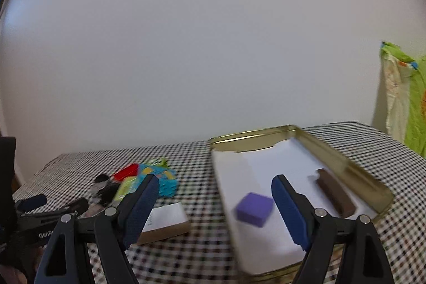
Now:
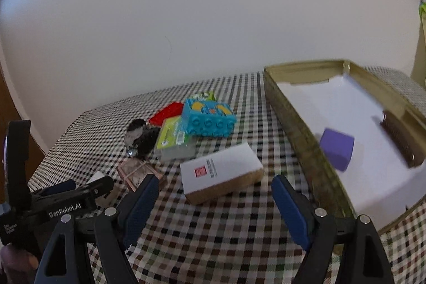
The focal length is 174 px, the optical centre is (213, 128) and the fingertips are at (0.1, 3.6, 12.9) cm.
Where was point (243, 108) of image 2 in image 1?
[190, 173]
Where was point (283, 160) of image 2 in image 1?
[211, 218]
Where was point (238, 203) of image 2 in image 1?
[169, 247]
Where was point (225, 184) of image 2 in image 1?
[159, 231]
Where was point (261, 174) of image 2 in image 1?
[188, 227]
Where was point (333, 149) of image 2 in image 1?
[251, 210]
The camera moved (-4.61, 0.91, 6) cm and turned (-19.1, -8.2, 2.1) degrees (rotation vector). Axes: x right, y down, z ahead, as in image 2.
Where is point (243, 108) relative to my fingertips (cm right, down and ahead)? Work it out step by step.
Same point in image 1: (190, 173)
Lens distortion: small
Without the rotation = (190, 173) rotated by (19.1, 8.2, -2.1) degrees = (216, 114)
Parallax in x = 216 - 243 = -27 px
Pixels from centre = 216 - 213 = 3 px
Depth = (focal length * move right - pixels from centre * move ahead) / parallax = (174 * (-4.61) - 3 * 6) / (-27) = (-802.14 - 18) / (-27) = -820.14 / (-27) = 30.4 cm
Right of the camera ≈ 5.3 cm
Down from the camera ≈ -3.7 cm
Offset = (right, down, depth) - fingertips = (5.3, -3.7, 30.4) - (0.1, 3.6, 12.9) = (5.2, -7.3, 17.5) cm
Would closing now pinch that exact spot? no
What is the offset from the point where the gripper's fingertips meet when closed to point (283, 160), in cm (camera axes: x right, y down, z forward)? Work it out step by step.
Same point in image 1: (211, 218)
Lens distortion: too large to triangulate
Depth by eye ≈ 18.7 cm
Right of the camera ≈ 8.1 cm
Down from the camera ≈ 3.7 cm
Offset = (right, down, depth) - fingertips = (8.1, 3.7, 18.7) - (0.1, 3.6, 12.9) = (8.0, 0.1, 5.8) cm
Would closing now pinch that exact spot? no
